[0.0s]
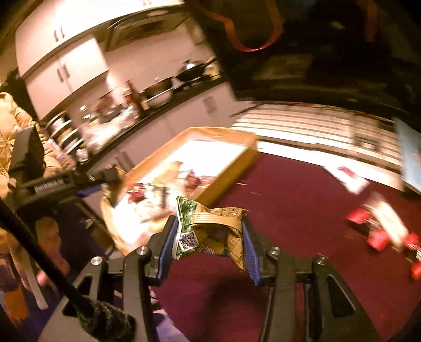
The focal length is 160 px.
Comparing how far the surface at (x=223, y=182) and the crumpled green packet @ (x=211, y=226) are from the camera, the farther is the surface at (x=223, y=182).
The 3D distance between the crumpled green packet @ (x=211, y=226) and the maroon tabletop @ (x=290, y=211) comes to 5.4 in.
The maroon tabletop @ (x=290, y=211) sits 7.8 in from the camera.
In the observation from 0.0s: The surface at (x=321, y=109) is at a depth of 10.9 in.
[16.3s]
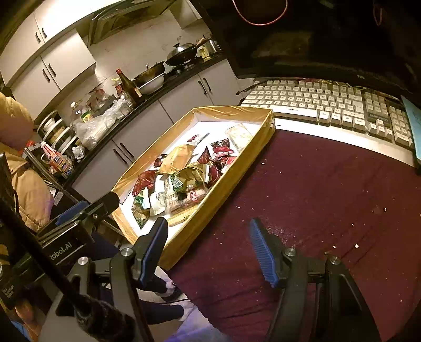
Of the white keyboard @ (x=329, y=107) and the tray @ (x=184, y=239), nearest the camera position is the tray.
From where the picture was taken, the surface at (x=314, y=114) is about 9.2 in away.
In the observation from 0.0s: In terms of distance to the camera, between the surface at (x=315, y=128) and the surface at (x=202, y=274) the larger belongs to the surface at (x=315, y=128).
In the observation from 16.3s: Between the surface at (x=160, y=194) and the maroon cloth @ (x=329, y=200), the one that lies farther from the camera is the surface at (x=160, y=194).
